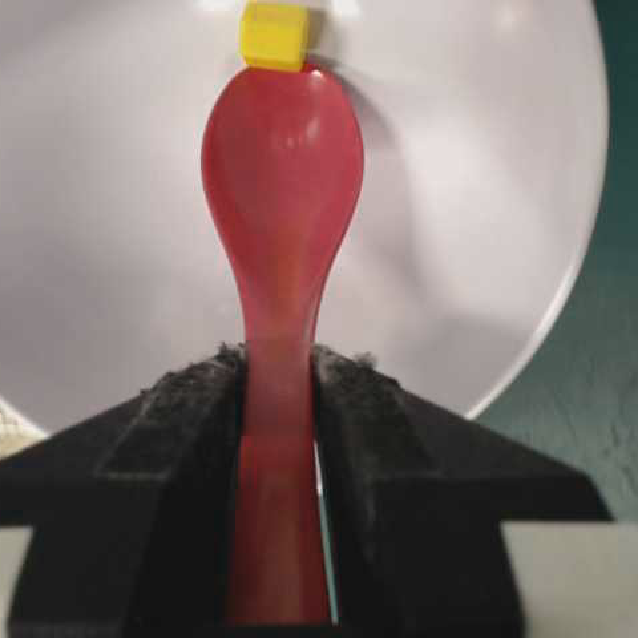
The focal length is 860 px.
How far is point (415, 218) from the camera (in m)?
0.22
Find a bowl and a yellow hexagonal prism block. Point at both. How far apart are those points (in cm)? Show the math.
Bowl: at (35, 214), depth ≈ 20.8 cm
Yellow hexagonal prism block: at (270, 35), depth ≈ 19.2 cm
Difference across the image ≈ 6.8 cm
Depth difference = 20.8 − 19.2 = 1.6 cm
Total distance = √(difference across the image² + depth difference²) = √(6.8² + 1.6²) = 7.0 cm
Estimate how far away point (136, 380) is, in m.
0.21
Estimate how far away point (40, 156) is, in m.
0.21
